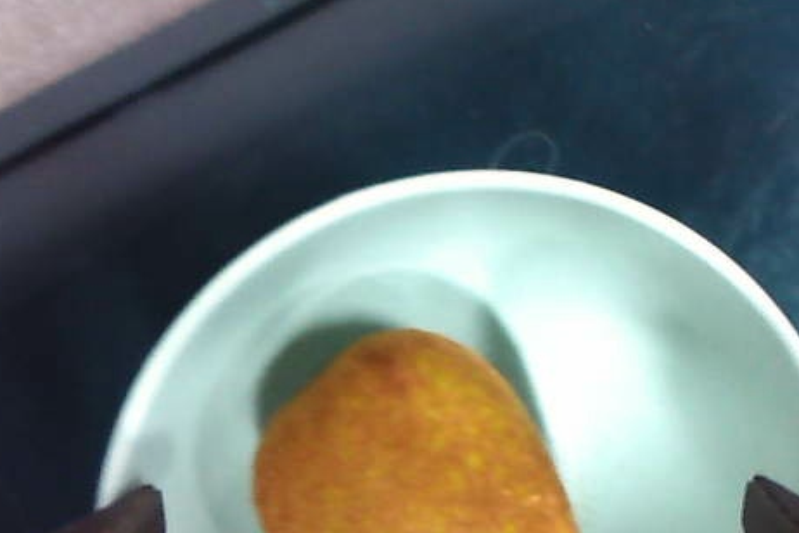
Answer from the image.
Q1. Along the approach direction, how far is the mint-green bowl at pixel (654, 366) past the fingertips?
A1. 5.7 cm

Q2. lateral offset of the mint-green bowl at pixel (654, 366) from the gripper fingers?
A2. 4.3 cm to the right

Q3. Ignoring left-right and up-down, how far ahead of the fingers along the gripper's axis is the brownish-orange fruit at pixel (419, 520)?
A3. 1.2 cm

Q4. How far sideways must you move the gripper to be aligned with the brownish-orange fruit at pixel (419, 520)?
A4. 0.8 cm to the left

